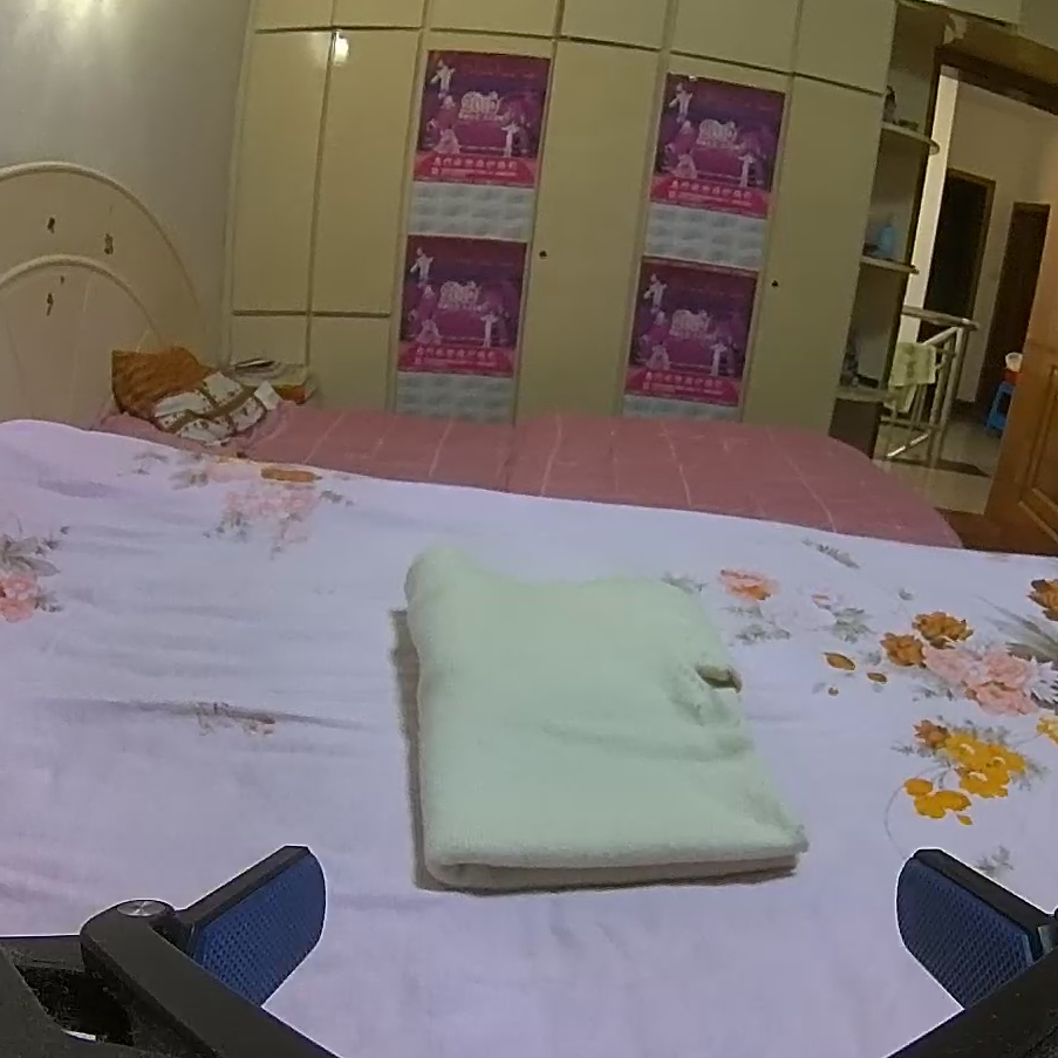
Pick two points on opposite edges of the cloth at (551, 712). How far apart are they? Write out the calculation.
True size ≈ 18.4 cm
Endpoints: (419, 721), (738, 701)
Apparent size = √((738 − 419)² + (721 − 701)²) = 320 px
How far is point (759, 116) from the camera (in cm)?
238.5
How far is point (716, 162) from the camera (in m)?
2.46
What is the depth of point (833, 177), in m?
2.51
